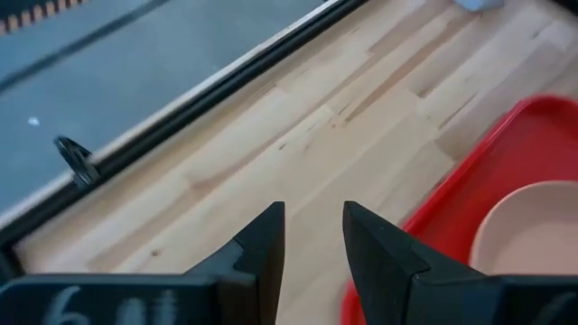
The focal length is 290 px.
What's the camera's distance to the tray at (525,154)?
A: 5.3 inches
B: 10.7 inches
C: 7.5 inches
D: 15.3 inches
D
Left of the end effector or right of it, where's the tray at (525,154)?
A: left
B: right
B
